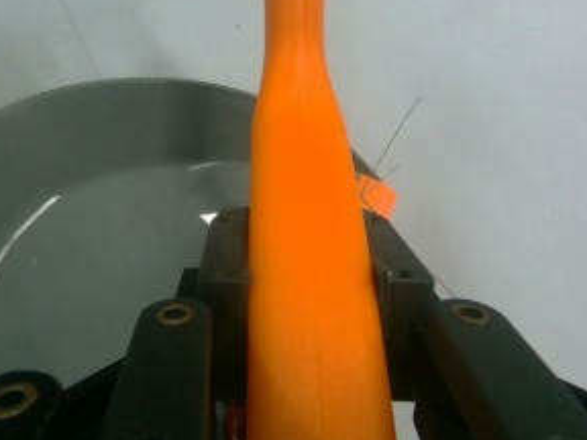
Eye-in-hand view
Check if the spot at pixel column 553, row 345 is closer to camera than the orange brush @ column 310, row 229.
Nope.

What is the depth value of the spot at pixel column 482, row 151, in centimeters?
20.3 centimeters from the camera.

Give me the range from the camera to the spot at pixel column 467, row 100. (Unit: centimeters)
About 22.0 centimeters from the camera.

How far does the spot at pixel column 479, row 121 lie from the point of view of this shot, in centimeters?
Close to 21.3 centimeters.

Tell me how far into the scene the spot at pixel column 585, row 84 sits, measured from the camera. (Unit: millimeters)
Its depth is about 231 millimeters.

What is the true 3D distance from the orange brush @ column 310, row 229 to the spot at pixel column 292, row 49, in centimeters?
5.4 centimeters or so.

